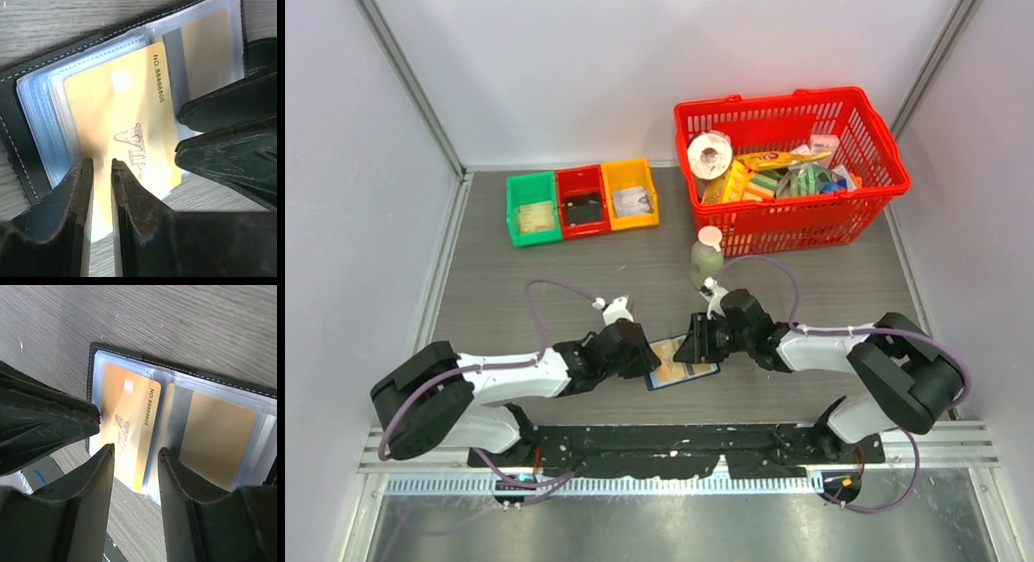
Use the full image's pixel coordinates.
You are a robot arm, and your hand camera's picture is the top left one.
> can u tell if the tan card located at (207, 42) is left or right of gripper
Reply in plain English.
In this image, the tan card located at (207, 42) sits on the gripper's right.
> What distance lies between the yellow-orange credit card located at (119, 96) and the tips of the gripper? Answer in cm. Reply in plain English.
From the fingertips, the distance to the yellow-orange credit card located at (119, 96) comes to 3.4 cm.
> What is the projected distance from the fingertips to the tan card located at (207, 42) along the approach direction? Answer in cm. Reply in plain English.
The remaining forward travel before the fingers are even with the tan card located at (207, 42) is 6.9 cm.
